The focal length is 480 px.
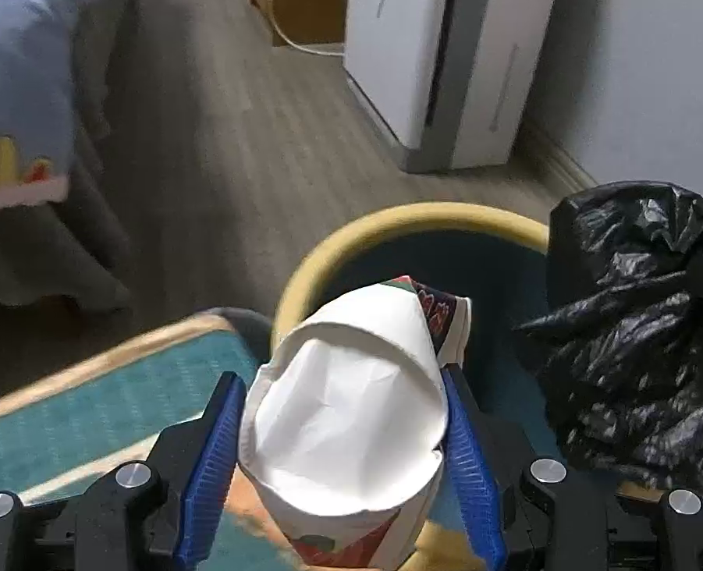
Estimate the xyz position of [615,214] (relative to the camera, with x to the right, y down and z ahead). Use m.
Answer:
(0.124, -0.032, 0.199)

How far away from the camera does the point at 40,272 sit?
1.396 ft

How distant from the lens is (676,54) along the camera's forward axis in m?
0.51

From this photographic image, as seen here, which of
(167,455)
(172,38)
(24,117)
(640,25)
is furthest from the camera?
(172,38)

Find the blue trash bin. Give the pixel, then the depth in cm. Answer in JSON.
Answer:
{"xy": [420, 220], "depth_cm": 34.7}

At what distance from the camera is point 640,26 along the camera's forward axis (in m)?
0.55

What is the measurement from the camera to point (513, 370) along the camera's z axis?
43.2 centimetres

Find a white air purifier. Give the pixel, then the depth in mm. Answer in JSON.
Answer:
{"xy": [451, 5], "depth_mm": 609}

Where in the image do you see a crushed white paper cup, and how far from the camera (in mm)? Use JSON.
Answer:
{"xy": [349, 427], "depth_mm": 104}

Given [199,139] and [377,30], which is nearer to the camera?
[377,30]

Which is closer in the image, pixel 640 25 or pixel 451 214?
pixel 451 214

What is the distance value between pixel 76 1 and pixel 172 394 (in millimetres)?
311

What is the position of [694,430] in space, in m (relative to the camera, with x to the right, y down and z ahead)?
(0.144, 0.063, 0.157)

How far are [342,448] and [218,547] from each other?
6.30 inches

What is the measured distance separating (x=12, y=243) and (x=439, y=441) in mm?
457

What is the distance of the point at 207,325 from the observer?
0.30m

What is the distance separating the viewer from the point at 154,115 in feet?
3.02

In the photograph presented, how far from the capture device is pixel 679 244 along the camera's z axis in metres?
0.17

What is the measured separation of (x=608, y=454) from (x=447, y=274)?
0.22 metres

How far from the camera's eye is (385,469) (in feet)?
0.33
